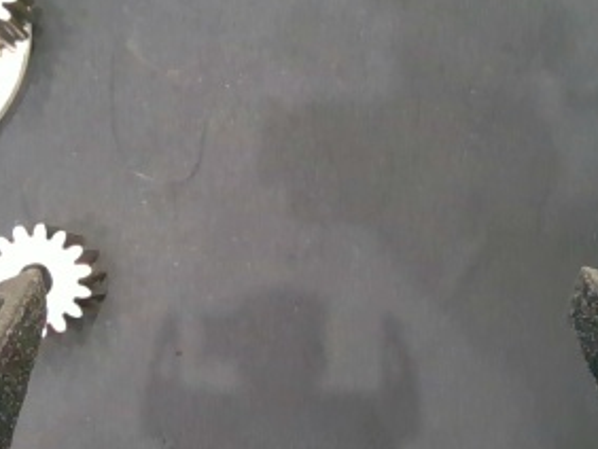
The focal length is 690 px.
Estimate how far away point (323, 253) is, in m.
0.330
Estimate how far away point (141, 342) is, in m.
0.335
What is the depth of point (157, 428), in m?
0.337
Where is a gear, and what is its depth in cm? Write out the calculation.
Position in the image: (39, 248)
Edge pixels: (1, 238), (92, 310)
Apparent size = √((92 − 1)² + (310 − 238)²) = 116 px
True size ≈ 5.5 cm
Distance from the camera = focal length × true size / apparent size = 690 × 5.5 / 116 = 32.7 cm
